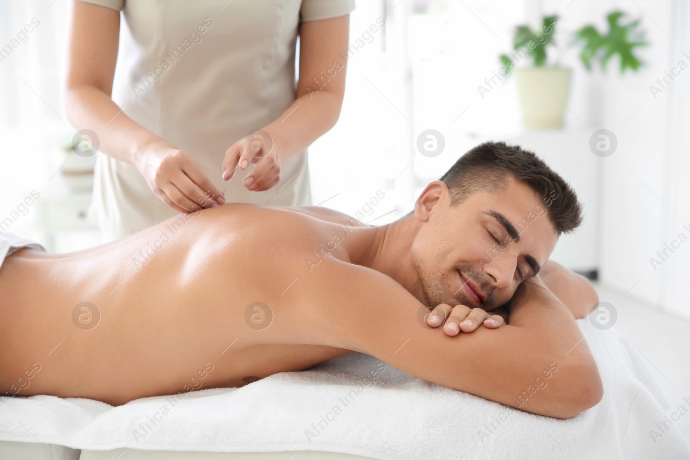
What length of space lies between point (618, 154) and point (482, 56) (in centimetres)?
129

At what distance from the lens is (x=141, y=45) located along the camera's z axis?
1420mm

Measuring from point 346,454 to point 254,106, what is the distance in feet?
3.13

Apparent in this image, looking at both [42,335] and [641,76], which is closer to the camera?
[42,335]

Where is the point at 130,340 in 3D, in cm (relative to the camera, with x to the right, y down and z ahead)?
(-40, 21, 107)

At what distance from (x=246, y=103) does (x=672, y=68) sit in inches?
88.5

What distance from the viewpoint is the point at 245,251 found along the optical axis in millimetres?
1019

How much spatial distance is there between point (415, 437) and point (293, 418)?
197 mm

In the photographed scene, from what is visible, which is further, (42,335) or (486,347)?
(42,335)

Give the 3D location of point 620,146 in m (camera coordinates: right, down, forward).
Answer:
(1.51, -0.46, 3.12)

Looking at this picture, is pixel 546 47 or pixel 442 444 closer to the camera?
pixel 442 444

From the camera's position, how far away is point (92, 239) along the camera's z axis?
3.50 metres

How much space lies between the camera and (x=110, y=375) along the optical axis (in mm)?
1101

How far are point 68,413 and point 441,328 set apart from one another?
0.69 meters

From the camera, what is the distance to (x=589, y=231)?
3.31m

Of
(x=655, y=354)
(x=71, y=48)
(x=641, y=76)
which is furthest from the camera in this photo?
(x=641, y=76)

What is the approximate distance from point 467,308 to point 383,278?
16 cm

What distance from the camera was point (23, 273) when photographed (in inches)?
47.9

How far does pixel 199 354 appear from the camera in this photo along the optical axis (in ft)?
3.48

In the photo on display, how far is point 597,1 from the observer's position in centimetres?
330

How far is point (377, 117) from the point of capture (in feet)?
12.7

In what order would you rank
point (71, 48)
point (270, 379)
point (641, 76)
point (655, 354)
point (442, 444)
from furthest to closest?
point (641, 76), point (655, 354), point (71, 48), point (270, 379), point (442, 444)

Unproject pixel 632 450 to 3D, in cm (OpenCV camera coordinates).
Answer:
(52, 40, 102)
